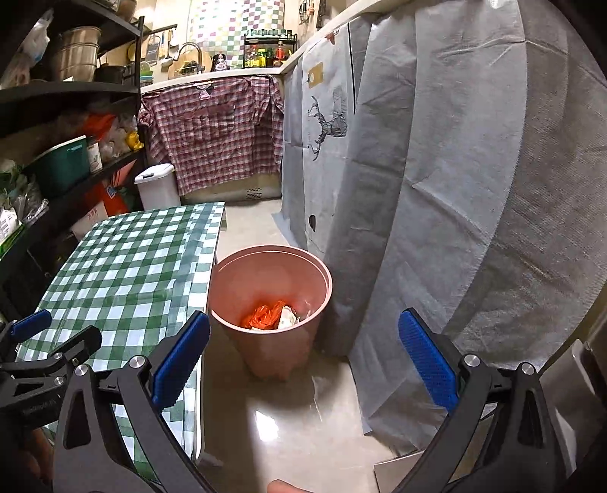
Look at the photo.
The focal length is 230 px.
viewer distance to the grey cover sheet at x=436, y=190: 240 mm
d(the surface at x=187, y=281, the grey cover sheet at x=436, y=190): 408 mm
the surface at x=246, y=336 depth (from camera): 344 mm
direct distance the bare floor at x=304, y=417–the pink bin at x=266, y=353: 225 mm
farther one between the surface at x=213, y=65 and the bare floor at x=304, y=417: the surface at x=213, y=65
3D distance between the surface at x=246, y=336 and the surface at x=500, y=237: 361 mm
